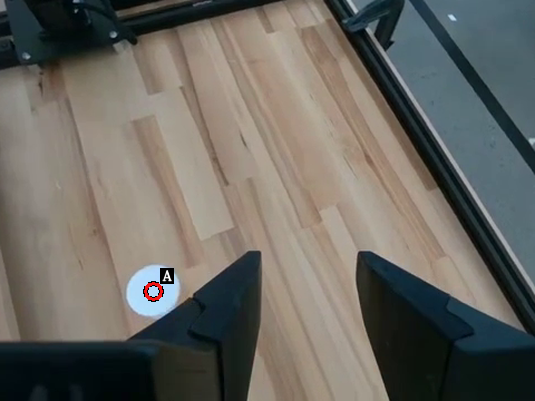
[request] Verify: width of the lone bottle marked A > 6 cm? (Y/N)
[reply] N
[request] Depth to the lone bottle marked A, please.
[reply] 30.9 cm
